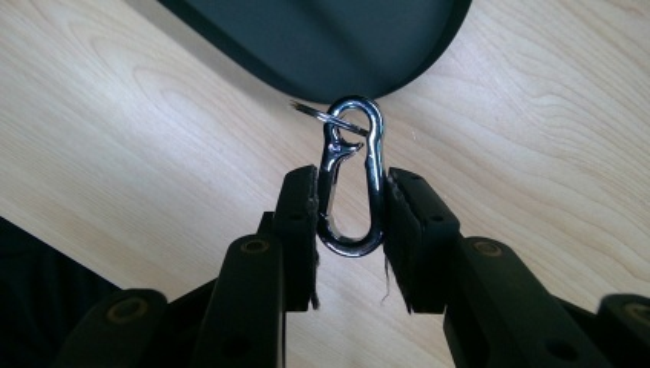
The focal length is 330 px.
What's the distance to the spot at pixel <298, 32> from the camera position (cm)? The spot at pixel <298, 32> sits about 20.8 cm away.
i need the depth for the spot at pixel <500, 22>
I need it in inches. Depth: 8.3 in.
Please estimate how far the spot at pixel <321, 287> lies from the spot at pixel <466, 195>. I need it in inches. I get 4.9 in.
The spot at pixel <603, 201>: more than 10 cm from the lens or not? Yes.
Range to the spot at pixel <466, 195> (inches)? It's about 9.3 in away.
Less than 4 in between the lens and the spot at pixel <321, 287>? No.
